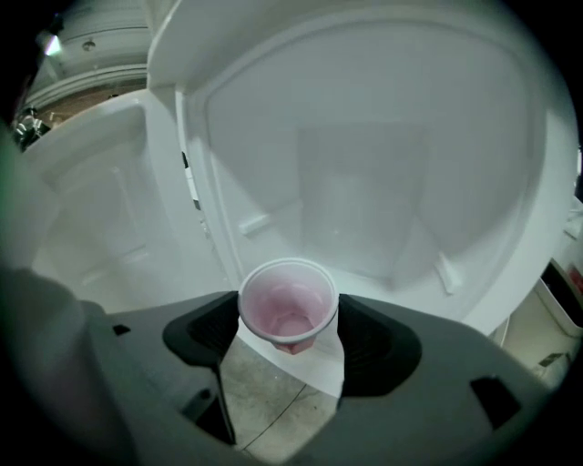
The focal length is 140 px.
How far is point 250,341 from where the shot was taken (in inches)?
8.26

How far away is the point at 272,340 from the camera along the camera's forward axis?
2.39 inches
